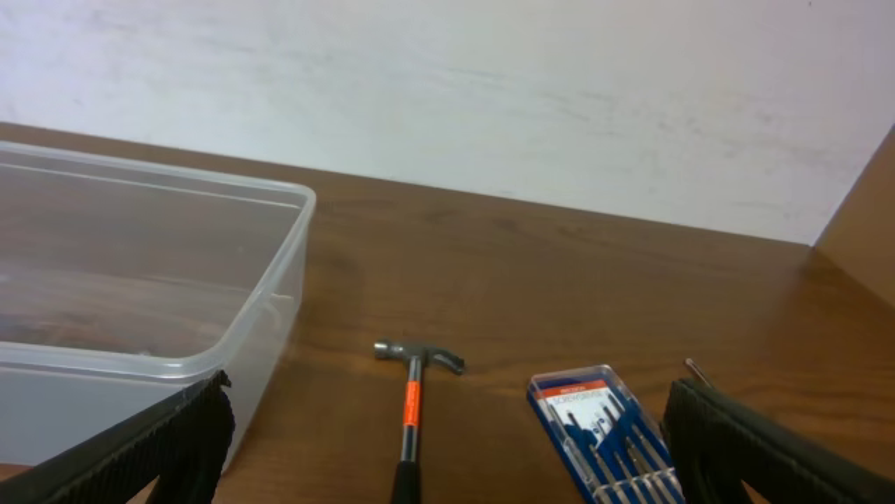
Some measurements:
Using clock directions with 12 straight ahead, is the container at pixel (154, 249) nearer 3 o'clock or 9 o'clock for someone behind the camera facing the same way? -> 9 o'clock
Hit the container at pixel (154, 249) sideways toward the nearest side edge of the frame. Which way is that, right or left? -> Left
